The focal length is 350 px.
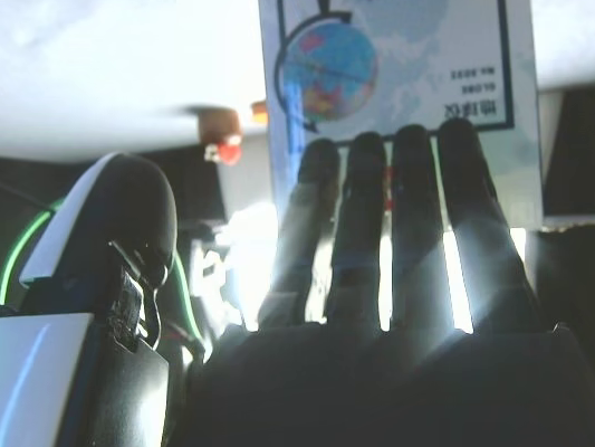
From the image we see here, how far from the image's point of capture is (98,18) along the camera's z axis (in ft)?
0.861

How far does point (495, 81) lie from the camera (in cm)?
18.5

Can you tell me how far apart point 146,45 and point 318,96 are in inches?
7.97

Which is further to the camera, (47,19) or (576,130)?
(576,130)

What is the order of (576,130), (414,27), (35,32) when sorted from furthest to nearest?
1. (576,130)
2. (35,32)
3. (414,27)

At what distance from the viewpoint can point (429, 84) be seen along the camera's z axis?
0.192 m

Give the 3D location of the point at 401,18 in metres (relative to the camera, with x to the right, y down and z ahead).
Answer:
(0.059, -0.116, 0.194)

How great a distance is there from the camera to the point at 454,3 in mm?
187

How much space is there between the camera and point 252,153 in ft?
2.708

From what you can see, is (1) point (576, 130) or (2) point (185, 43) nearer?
(2) point (185, 43)

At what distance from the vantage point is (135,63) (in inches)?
13.79

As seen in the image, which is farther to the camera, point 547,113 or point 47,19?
point 547,113

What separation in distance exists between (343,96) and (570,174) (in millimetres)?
674

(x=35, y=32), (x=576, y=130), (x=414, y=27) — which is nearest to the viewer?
(x=414, y=27)

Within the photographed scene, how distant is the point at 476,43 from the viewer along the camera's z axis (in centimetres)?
18.6

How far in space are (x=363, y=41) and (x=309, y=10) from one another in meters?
0.039

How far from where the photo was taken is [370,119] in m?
0.201

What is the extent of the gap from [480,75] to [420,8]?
51 millimetres

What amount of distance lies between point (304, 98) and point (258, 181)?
2.096 feet

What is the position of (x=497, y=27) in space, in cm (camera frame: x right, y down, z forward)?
(10.9, -10.7, 18.4)

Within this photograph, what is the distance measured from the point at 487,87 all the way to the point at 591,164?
2.108ft

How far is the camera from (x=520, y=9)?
0.181m

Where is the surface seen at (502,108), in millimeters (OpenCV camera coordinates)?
(111, -62, 185)
